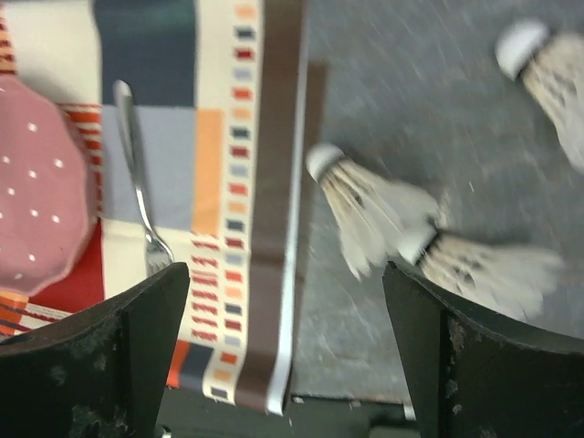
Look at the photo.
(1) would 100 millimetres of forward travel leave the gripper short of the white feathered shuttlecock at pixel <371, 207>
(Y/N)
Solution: N
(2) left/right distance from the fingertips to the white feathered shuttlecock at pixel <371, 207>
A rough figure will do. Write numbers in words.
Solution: Forty-eight millimetres right
